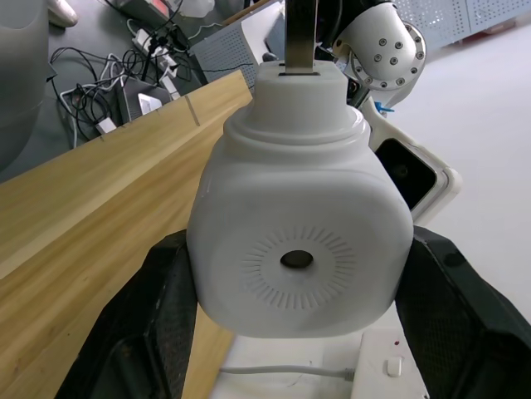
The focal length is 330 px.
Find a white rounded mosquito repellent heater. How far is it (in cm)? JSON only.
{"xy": [299, 238], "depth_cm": 8.0}
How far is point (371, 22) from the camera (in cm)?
25.0
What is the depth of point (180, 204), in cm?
38.1
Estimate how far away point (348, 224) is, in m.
0.076
